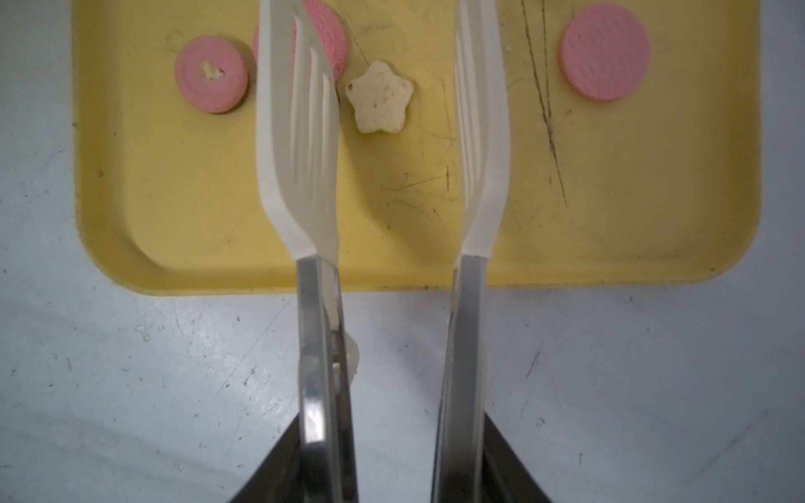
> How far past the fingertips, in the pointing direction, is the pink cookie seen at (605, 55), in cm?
10.0cm.
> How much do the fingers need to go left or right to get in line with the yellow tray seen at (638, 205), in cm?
Right: 12.3cm.
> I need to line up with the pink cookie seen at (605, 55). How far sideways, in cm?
Right: 10.2cm.
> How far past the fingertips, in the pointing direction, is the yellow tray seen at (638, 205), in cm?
7.4cm.
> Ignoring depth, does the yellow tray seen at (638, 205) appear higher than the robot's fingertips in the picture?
Yes.
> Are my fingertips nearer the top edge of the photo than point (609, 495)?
Yes.
